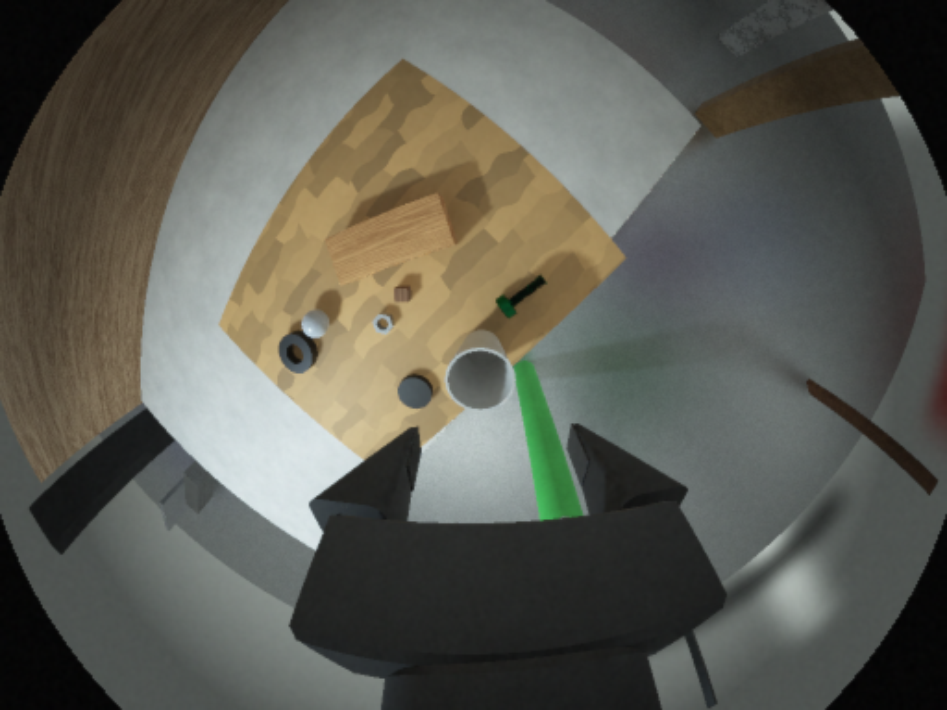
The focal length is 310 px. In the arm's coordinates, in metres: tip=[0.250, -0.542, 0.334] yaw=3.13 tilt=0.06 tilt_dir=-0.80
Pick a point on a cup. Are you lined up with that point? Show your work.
Cup: pixel (479, 374)
Spot straight below the gripper: (490, 317)
Gap right in the picture ≈ -0.012 m
Gap up in the picture ≈ -0.068 m
Picture right, in the arm's axes = (cos(yaw), sin(yaw)) = (cos(3.13), sin(3.13)) = (-1.000, 0.012)
Picture up, in the arm's axes = (-sin(yaw), cos(yaw)) = (-0.012, -1.000)
Move = gap right × picture right + gap up × picture up = -0.012 × (-1.000, 0.012) + (-0.068) × (-0.012, -1.000) = (0.013, 0.068) m
Target = tip + move = (0.250, -0.542) + (0.013, 0.068) = (0.263, -0.474) m
Distance to move = √(0.013² + 0.068²) = 0.069 m
Lined up (within 0.02 m)? 0.069 ≥ 0.02, so no
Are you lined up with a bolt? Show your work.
Bolt: pixel (509, 304)
Spot straight below the gripper: (490, 317)
Gap right in the picture ≈ 0.023 m
Gap up in the picture ≈ 0.024 m
Picture right, in the arm's axes = (cos(yaw), sin(yaw)) = (cos(3.13), sin(3.13)) = (-1.000, 0.012)
Picture up, in the arm's axes = (-sin(yaw), cos(yaw)) = (-0.012, -1.000)
Move = gap right × picture right + gap up × picture up = 0.023 × (-1.000, 0.012) + 0.024 × (-0.012, -1.000) = (-0.023, -0.024) m
Target = tip + move = (0.250, -0.542) + (-0.023, -0.024) = (0.227, -0.566) m
Distance to move = √((-0.023)² + (-0.024)²) = 0.033 m
Lined up (within 0.02 m)? 0.033 ≥ 0.02, so no
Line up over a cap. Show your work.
Cap: pixel (415, 391)
Spot straight below the gripper: (490, 317)
Gap right in the picture ≈ -0.104 m
Gap up in the picture ≈ -0.102 m
Picture right, in the arm's axes = (cos(yaw), sin(yaw)) = (cos(3.13), sin(3.13)) = (-1.000, 0.012)
Picture up, in the arm's axes = (-sin(yaw), cos(yaw)) = (-0.012, -1.000)
Move = gap right × picture right + gap up × picture up = -0.104 × (-1.000, 0.012) + (-0.102) × (-0.012, -1.000) = (0.105, 0.101) m
Target = tip + move = (0.250, -0.542) + (0.105, 0.101) = (0.355, -0.441) m
Distance to move = √(0.105² + 0.101²) = 0.146 m
Lined up before the move (within 0.02 m)? 0.146 ≥ 0.02, so no
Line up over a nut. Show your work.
Nut: pixel (378, 324)
Spot straight below the gripper: (490, 317)
Gap right in the picture ≈ -0.149 m
Gap up in the picture ≈ -0.007 m
Picture right, in the arm's axes = (cos(yaw), sin(yaw)) = (cos(3.13), sin(3.13)) = (-1.000, 0.012)
Picture up, in the arm's axes = (-sin(yaw), cos(yaw)) = (-0.012, -1.000)
Move = gap right × picture right + gap up × picture up = -0.149 × (-1.000, 0.012) + (-0.007) × (-0.012, -1.000) = (0.149, 0.005) m
Target = tip + move = (0.250, -0.542) + (0.149, 0.005) = (0.399, -0.537) m
Distance to move = √(0.149² + 0.005²) = 0.149 m
Lined up before the move (within 0.02 m)? 0.149 ≥ 0.02, so no
